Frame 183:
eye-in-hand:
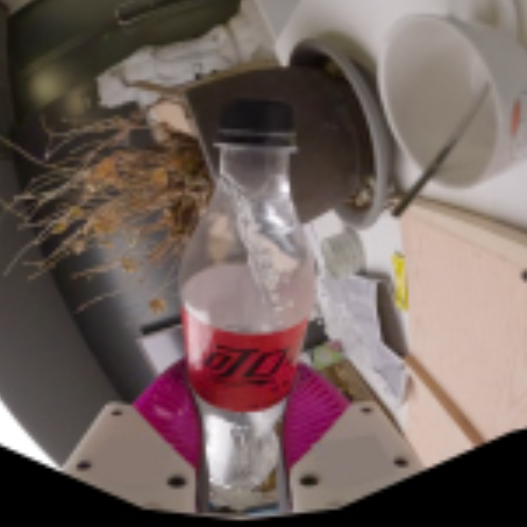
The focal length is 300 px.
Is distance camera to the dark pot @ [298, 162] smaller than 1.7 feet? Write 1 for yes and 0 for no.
1
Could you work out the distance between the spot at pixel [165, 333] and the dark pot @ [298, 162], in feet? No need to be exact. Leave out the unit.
8
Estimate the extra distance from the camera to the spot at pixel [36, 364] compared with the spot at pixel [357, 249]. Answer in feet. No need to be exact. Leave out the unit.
4
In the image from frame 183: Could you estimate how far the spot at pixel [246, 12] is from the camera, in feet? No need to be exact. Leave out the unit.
5
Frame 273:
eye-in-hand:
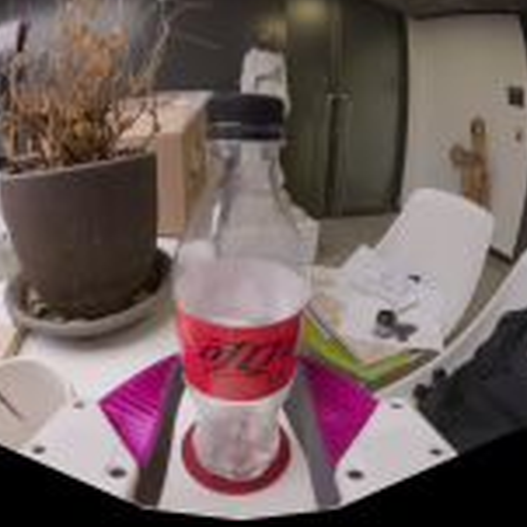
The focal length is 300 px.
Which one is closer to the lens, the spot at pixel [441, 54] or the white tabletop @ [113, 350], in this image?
white tabletop @ [113, 350]
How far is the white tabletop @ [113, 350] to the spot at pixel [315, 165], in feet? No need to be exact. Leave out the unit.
10
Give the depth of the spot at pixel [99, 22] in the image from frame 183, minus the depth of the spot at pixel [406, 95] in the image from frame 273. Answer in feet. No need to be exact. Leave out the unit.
-3
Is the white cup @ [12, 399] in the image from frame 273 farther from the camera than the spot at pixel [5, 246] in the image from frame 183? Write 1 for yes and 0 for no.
0
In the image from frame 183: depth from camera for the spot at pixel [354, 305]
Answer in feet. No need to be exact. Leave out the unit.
2
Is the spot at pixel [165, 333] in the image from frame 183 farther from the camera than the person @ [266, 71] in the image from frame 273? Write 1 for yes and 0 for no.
1
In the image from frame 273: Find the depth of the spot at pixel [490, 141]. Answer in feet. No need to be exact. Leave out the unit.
7
